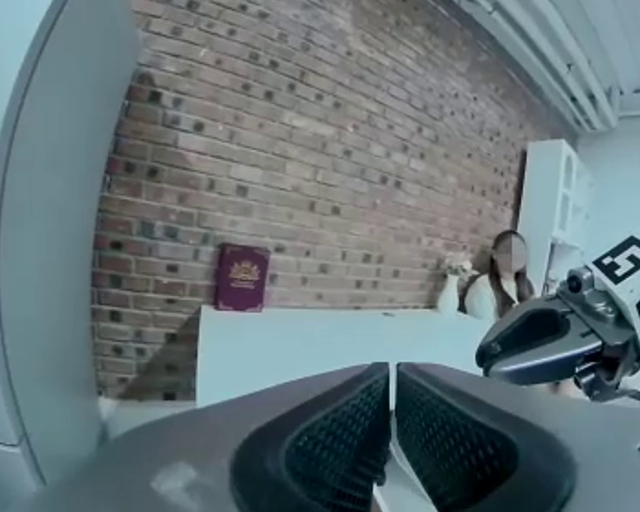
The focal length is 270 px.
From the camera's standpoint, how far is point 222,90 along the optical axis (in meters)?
0.847

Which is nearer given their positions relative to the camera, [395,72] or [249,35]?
[249,35]

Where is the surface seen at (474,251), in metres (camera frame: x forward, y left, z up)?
(1.456, -0.899, 0.016)

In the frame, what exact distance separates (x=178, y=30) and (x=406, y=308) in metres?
1.478

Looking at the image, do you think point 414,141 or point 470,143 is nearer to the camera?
point 414,141

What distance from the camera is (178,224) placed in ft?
2.907

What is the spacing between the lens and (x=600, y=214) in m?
1.686

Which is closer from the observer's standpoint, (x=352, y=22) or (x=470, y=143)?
(x=352, y=22)

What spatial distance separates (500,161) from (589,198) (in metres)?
1.073

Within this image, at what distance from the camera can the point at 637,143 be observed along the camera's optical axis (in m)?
1.364

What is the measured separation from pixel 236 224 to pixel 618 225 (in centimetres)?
292.8

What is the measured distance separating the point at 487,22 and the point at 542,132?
98.4cm

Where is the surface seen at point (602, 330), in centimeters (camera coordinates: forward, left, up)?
(15.2, -22.7, -6.9)

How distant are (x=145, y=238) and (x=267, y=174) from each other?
452 mm

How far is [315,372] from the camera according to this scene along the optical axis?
2.187 ft

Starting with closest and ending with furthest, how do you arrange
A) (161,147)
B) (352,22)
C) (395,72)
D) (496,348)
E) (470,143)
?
1. (496,348)
2. (161,147)
3. (352,22)
4. (395,72)
5. (470,143)

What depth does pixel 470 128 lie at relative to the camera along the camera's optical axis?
129.0cm

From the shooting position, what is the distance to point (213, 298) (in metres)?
0.970

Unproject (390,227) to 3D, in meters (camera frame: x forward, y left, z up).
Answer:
(1.195, -0.310, 0.125)

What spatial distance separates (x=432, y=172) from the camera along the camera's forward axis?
1.236 meters

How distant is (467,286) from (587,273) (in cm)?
131.1

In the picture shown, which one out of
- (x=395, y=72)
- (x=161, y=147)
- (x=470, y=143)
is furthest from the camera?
(x=470, y=143)

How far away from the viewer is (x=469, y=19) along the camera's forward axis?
3.826ft
